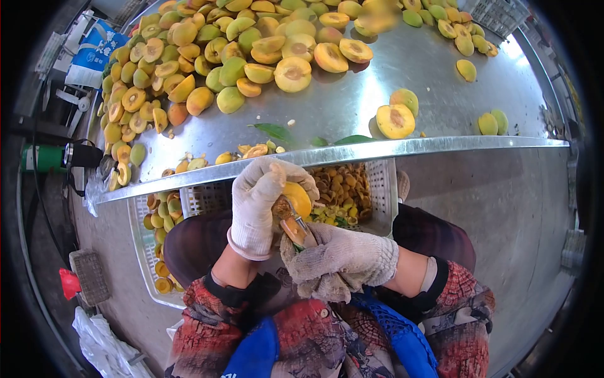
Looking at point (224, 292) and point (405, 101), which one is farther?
point (405, 101)

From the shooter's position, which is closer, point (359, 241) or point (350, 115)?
point (359, 241)

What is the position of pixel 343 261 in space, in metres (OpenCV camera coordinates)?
(0.045, 0.073, 0.176)

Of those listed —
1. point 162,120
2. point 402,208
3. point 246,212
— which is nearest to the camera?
point 246,212

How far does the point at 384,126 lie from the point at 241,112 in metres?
0.263

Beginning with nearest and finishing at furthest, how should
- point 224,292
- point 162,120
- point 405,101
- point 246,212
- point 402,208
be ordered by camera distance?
point 246,212 < point 224,292 < point 405,101 < point 162,120 < point 402,208

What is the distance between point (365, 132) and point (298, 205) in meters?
0.191

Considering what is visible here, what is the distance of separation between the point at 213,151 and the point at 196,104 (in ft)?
0.360

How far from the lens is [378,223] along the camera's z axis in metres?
0.526

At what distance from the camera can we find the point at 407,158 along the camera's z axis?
0.659m

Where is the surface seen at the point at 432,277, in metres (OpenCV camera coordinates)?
(0.170, 0.114, 0.179)

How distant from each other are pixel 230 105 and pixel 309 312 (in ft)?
1.222

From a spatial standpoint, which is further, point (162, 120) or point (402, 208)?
point (402, 208)

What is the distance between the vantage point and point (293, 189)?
20.2 centimetres

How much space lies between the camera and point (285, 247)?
0.199m

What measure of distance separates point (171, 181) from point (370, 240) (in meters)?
0.342

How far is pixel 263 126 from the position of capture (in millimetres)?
335

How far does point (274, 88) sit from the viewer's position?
1.118 ft

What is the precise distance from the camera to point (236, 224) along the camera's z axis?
0.654 feet

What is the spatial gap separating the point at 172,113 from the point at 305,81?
0.301 metres

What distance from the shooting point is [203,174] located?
0.295m

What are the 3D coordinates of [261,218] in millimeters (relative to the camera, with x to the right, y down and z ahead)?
(-35, 31, 188)

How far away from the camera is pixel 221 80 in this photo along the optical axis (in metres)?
0.309
